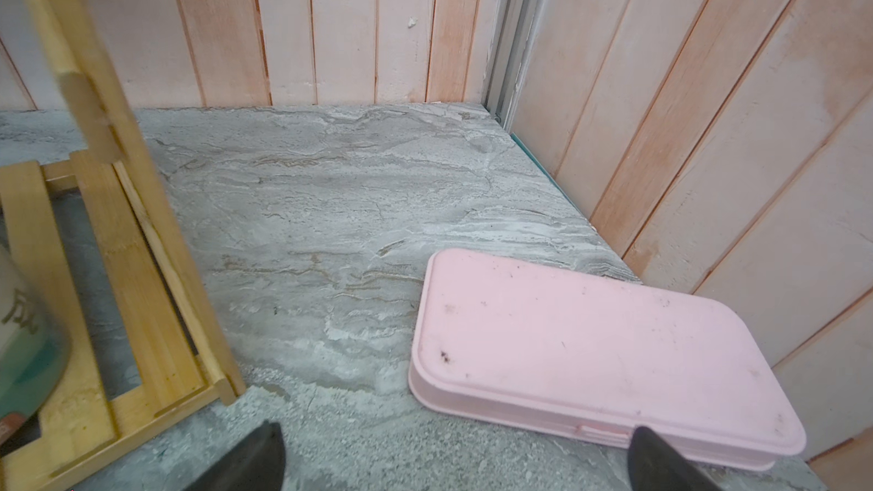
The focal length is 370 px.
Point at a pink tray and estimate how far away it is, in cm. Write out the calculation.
Pixel: (565, 353)
Opposite edges: (416, 323), (785, 396)
Size in the image = √((785 − 416)² + (396 − 323)²) = 376 px
Actual size ≈ 20.6 cm
Distance from the camera = focal length × actual size / size in the image = 370 × 20.6 / 376 = 20.3 cm
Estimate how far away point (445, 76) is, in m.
0.46
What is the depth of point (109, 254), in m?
0.20
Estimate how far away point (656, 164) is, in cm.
32.7
